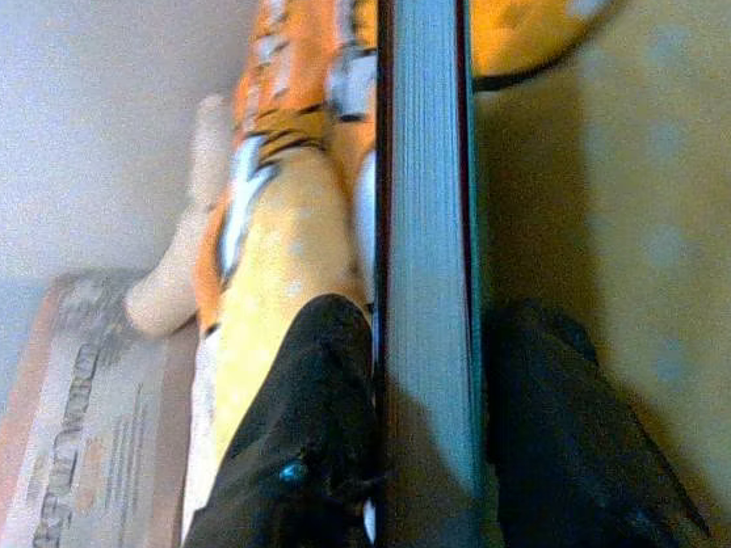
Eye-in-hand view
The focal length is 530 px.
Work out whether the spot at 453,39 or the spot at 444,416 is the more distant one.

spot at 453,39

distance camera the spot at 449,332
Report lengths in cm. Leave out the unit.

8.0

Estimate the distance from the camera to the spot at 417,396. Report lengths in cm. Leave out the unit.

7.7

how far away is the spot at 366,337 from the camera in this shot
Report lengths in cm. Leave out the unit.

8.3

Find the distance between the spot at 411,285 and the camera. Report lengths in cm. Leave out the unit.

8.3

